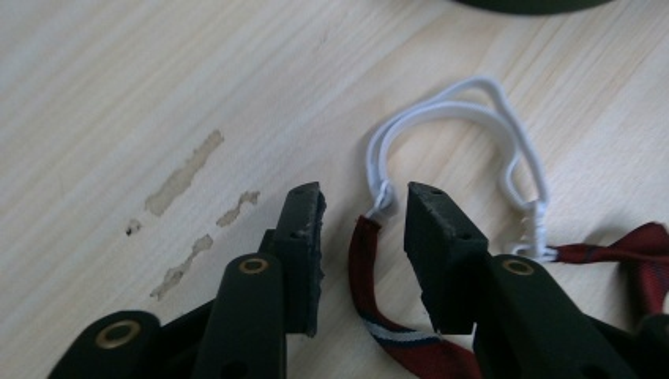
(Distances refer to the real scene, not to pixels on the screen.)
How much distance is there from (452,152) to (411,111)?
21 mm

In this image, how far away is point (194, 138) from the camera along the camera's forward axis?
12.8cm

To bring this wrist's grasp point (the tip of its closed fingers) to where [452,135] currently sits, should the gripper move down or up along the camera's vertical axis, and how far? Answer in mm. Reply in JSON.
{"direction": "up", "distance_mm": 27}

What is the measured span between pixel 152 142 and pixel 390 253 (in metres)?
0.097

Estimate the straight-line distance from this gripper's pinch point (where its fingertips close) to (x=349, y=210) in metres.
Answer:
0.009

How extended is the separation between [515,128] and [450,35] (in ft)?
0.142

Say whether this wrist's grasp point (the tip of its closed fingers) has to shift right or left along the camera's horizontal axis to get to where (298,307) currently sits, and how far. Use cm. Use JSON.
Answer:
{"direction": "left", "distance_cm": 1.8}

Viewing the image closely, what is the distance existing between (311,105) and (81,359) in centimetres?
10.1

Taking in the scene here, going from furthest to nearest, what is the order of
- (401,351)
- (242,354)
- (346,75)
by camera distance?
(346,75) → (401,351) → (242,354)

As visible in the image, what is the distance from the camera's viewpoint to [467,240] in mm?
71

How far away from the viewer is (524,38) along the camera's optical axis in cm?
12.9

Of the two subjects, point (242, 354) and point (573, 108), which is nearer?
point (242, 354)

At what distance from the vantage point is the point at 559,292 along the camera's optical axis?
6.1cm

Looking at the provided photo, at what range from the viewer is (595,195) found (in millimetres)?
119

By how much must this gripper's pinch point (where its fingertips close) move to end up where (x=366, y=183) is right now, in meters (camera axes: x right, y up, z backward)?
(0.002, 0.010, -0.009)

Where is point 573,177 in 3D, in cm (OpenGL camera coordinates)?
(8.4, 0.4, -12.0)

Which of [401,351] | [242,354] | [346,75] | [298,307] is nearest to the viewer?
[242,354]

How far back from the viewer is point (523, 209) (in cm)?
11.9

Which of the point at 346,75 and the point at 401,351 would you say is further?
the point at 346,75

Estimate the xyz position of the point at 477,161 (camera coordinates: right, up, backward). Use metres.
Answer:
(0.051, 0.010, -0.122)

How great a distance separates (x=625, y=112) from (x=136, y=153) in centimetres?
18.1

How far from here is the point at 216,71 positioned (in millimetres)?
132

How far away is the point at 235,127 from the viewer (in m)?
0.128

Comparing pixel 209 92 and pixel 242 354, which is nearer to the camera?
pixel 242 354

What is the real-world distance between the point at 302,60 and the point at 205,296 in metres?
0.093

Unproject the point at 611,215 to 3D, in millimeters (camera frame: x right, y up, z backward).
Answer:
(96, -9, -118)

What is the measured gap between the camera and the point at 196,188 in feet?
0.410
